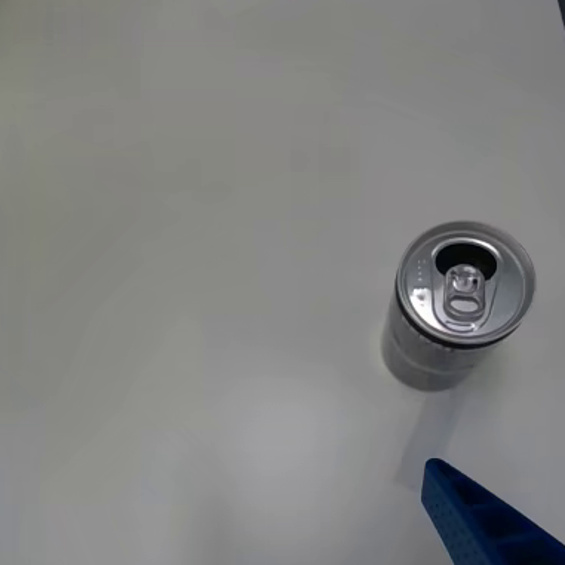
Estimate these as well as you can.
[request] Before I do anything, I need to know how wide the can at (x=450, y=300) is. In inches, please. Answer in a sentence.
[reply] It's about 2 in across.
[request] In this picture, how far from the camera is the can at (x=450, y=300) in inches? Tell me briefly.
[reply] Roughly 9 in from the viewpoint.
